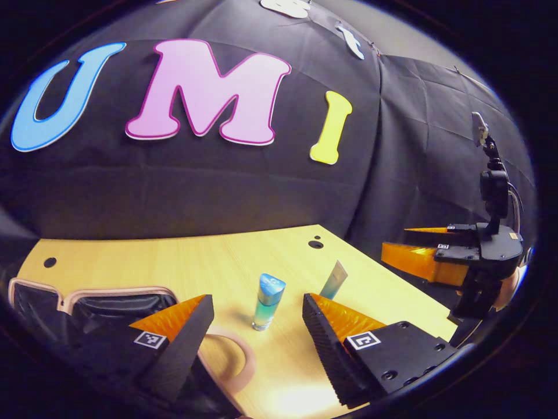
* **line length the flat-topped blue tube at pixel (333, 280) to the blue bottle at pixel (268, 301) (cm):** 14.8
* **range to the blue bottle at pixel (268, 301) (cm):** 21.1
* **the wooden table at pixel (190, 262) depth from viewpoint (cm):** 39.4
* **front-most of the spot at pixel (364, 91), the flat-topped blue tube at pixel (333, 280):** flat-topped blue tube at pixel (333, 280)
